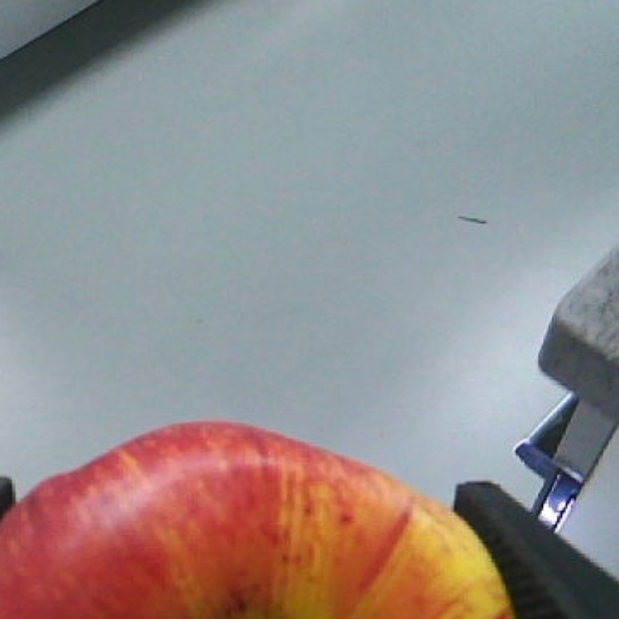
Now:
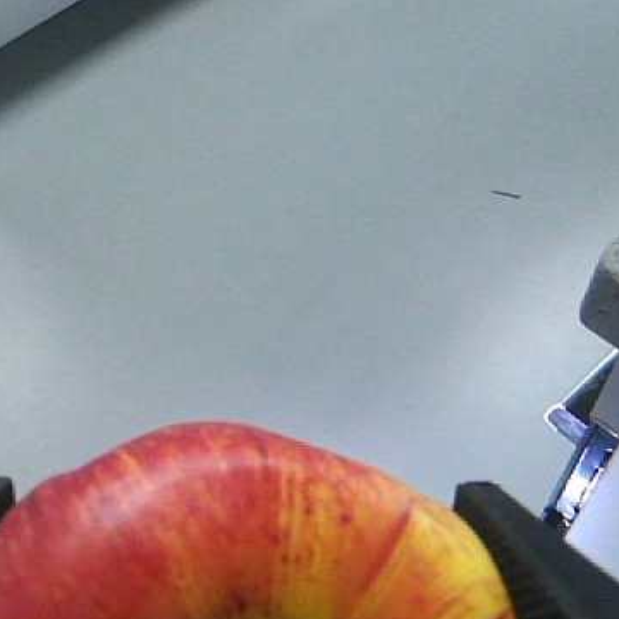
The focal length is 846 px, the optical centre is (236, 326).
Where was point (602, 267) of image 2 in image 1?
[558, 318]
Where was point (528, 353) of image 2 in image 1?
[498, 378]
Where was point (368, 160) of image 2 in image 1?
[336, 188]
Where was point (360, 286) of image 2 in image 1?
[330, 314]
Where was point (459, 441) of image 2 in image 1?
[432, 468]
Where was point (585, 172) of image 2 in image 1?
[548, 197]
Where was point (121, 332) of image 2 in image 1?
[91, 366]
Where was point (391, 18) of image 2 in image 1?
[355, 47]
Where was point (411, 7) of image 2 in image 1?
[375, 36]
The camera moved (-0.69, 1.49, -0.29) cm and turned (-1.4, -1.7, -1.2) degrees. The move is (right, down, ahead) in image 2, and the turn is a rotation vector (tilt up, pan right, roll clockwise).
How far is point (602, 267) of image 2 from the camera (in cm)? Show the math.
Same point in image 1: (558, 318)
Lens distortion: small
Corrected for the turn = (558, 318) rotated by (1.4, 1.7, 1.2) degrees = (588, 304)
Disparity in y = 304 - 267 = 37 px
Pixels from centre = 304 - 326 = -22 px
Depth = (focal length * move down - pixels from centre * move ahead) / disparity = (846 * 1.49 - (-22) * (-0.29)) / 37 = (1260.54 - 6.38) / 37 = 1254.16 / 37 = 33.9 cm
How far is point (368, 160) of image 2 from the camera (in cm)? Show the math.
Same point in image 1: (336, 188)
Lens distortion: small
Corrected for the turn = (336, 188) rotated by (1.4, 1.7, 1.2) degrees = (365, 168)
Disparity in y = 168 - 160 = 8 px, too small to triangulate
Depth by eye ~ 148.0 cm
